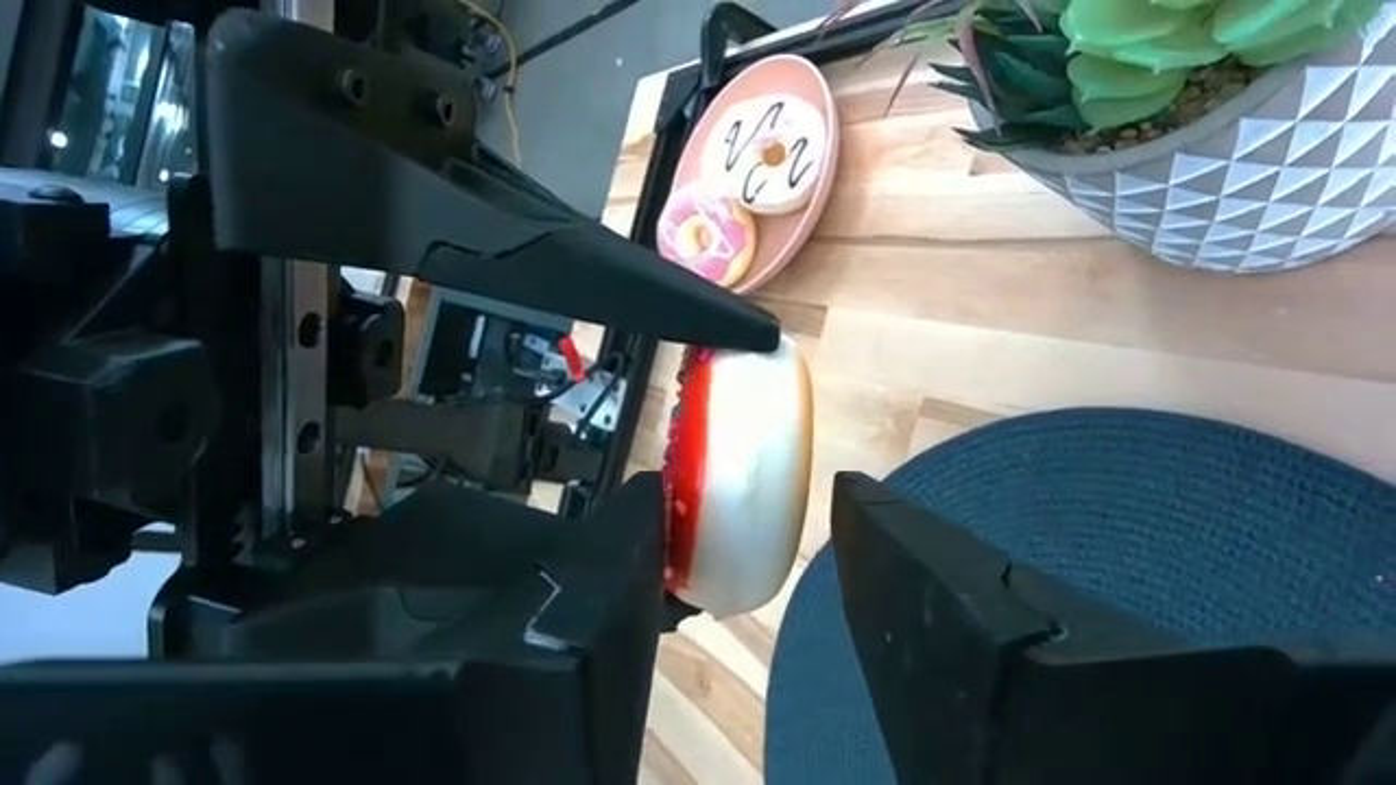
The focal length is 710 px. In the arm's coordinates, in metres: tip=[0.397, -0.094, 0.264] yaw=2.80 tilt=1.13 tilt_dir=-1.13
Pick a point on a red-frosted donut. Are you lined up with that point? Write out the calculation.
Red-frosted donut: at (744, 413)
Spot straight below the gripper: (762, 509)
Offset right in the image: about 0.010 m (measured in the arm's xy plane; from this camera angle, the point appears left of the landing spot)
Offset up in the image: about 0.011 m
Image right, in the arm's axes = (cos(yaw), sin(yaw)) = (cos(2.80), sin(2.80)) = (-0.942, 0.335)
Image up, in the arm's axes = (-sin(yaw), cos(yaw)) = (-0.335, -0.942)
Move = offset right * image right + offset up * image up = 0.010 * (-0.942, 0.335) + 0.011 * (-0.335, -0.942) = (-0.013, -0.007) m
New position = tip + move = (0.397, -0.094) + (-0.013, -0.007) = (0.384, -0.101) m
Length of the move = sqrt((-0.013)^2 + (-0.007)^2) = 0.015 m
Lined up (within 0.02 m)? 0.015 < 0.02, so yes
